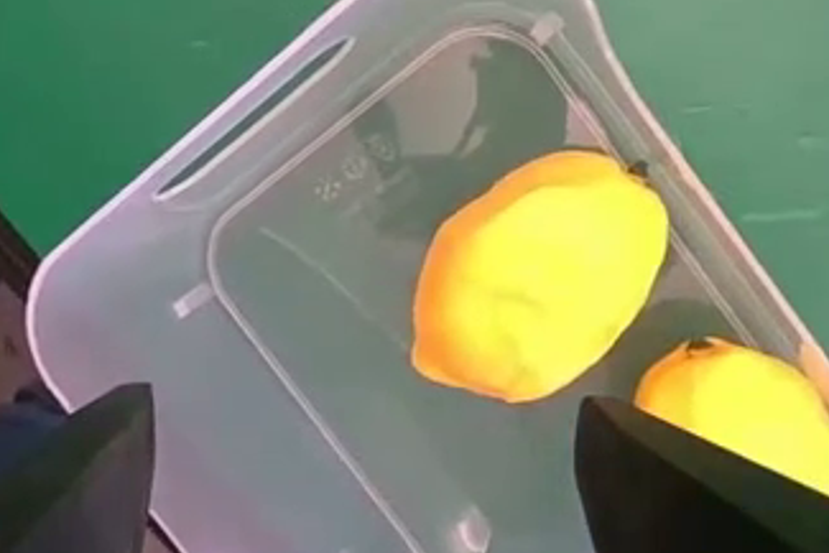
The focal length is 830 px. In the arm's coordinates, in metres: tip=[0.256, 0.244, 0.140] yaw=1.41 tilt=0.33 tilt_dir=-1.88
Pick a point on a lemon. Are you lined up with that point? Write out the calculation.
Lemon: at (552, 248)
Where the gripper would land: (466, 256)
Gap right in the picture ≈ 0.018 m
Gap up in the picture ≈ 0.003 m
Picture right, in the arm's axes = (cos(yaw), sin(yaw)) = (cos(1.41), sin(1.41)) = (0.160, 0.987)
Picture up, in the arm's axes = (-sin(yaw), cos(yaw)) = (-0.987, 0.160)
Move = gap right * picture right + gap up * picture up = 0.018 * (0.160, 0.987) + 0.003 * (-0.987, 0.160) = (0.000, 0.018) m
Target = tip + move = (0.256, 0.244) + (0.000, 0.018) = (0.256, 0.262) m
Length of the move = sqrt(0.000^2 + 0.018^2) = 0.018 m
Lined up (within 0.02 m)? 0.018 < 0.02, so yes
